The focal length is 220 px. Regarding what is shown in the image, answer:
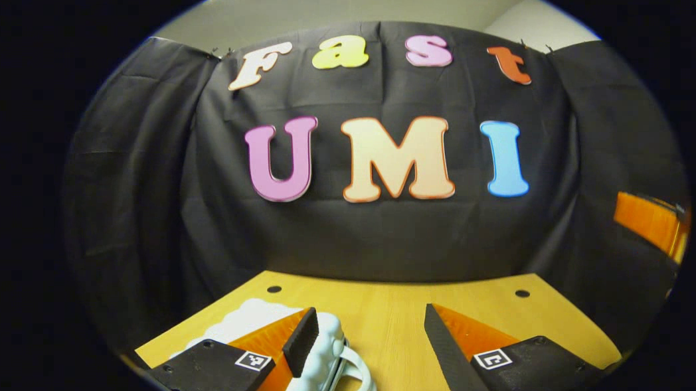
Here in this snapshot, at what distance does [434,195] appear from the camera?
62.1cm

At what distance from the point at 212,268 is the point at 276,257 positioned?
1.262 ft

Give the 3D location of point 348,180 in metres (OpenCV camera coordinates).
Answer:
(0.000, -0.052, 0.662)

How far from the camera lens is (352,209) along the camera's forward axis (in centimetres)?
66.8

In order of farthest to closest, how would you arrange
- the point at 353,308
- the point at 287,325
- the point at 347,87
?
the point at 347,87
the point at 353,308
the point at 287,325

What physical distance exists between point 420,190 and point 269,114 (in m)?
0.627

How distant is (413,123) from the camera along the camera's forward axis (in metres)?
0.610

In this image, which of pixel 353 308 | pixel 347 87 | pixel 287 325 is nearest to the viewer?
pixel 287 325

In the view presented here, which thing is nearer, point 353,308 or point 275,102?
point 353,308

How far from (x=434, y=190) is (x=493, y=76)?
0.602m

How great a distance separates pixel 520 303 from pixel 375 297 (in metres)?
0.478

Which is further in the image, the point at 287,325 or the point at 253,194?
the point at 253,194

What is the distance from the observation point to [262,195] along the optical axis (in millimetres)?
733

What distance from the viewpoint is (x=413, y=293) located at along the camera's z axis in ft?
1.927

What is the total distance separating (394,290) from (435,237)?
240mm

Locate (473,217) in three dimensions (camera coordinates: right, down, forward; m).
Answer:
(0.400, 0.072, 0.593)

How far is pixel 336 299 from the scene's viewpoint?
0.583 meters

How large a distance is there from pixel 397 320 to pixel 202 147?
1059mm

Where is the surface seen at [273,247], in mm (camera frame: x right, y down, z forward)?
(-289, 218, 760)

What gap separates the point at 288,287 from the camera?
664mm

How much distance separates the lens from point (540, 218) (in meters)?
0.522

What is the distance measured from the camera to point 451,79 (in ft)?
1.928
